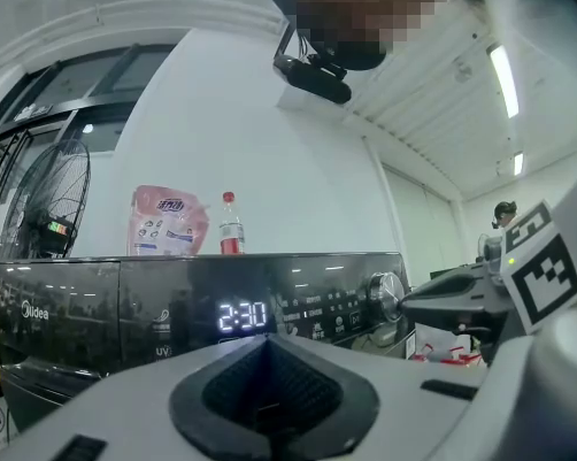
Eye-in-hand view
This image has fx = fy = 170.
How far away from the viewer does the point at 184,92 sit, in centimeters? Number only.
107.2
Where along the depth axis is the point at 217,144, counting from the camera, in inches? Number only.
41.2
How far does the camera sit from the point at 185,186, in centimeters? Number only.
86.8
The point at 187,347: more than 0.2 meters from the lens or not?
no
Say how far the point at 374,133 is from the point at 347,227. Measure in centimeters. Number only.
154.0
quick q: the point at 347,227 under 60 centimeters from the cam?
no
